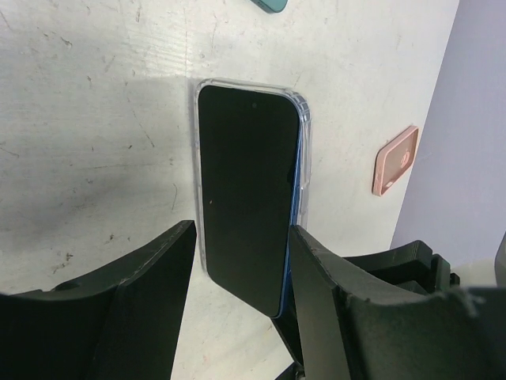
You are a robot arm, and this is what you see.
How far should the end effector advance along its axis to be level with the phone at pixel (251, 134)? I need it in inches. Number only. 1.8
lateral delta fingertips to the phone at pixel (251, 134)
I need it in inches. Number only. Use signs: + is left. -0.2
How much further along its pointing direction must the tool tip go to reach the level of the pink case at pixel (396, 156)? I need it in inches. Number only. 11.0
